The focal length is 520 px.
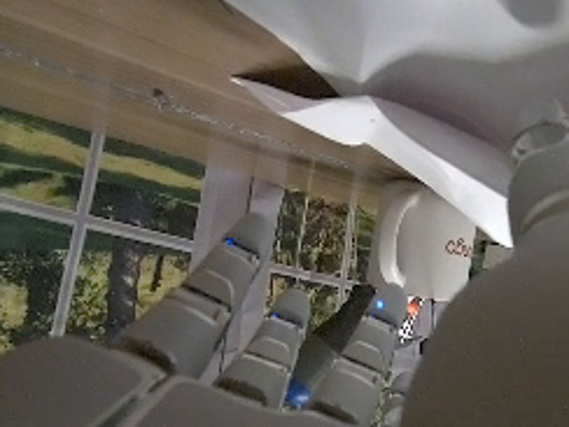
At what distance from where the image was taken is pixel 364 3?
0.152m

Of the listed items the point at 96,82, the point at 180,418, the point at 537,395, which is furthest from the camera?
the point at 96,82

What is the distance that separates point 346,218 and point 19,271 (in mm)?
400

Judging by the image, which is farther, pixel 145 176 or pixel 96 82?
pixel 145 176

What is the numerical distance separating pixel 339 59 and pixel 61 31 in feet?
0.464

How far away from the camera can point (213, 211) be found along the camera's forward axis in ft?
2.239

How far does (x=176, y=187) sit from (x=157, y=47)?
0.408 m

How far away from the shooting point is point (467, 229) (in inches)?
17.12

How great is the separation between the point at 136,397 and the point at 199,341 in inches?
1.62

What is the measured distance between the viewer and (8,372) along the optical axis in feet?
0.246

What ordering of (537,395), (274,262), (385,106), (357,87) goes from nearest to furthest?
1. (537,395)
2. (385,106)
3. (357,87)
4. (274,262)

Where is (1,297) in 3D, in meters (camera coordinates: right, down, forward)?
(-0.271, 0.082, 0.582)

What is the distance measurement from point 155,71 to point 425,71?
0.166 metres

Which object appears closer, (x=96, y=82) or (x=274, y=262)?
(x=96, y=82)

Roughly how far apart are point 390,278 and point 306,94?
20.3 centimetres

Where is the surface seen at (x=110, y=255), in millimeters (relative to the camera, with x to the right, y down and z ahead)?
(-184, 47, 629)

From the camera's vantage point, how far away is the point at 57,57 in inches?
12.94

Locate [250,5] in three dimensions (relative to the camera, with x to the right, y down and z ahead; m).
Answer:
(-0.009, -0.060, 0.182)

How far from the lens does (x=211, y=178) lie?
26.90 inches

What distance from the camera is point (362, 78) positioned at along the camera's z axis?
0.211m

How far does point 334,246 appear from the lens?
76.5 centimetres

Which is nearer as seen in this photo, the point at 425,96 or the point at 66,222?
the point at 425,96

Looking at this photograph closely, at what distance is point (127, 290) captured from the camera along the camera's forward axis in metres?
0.634
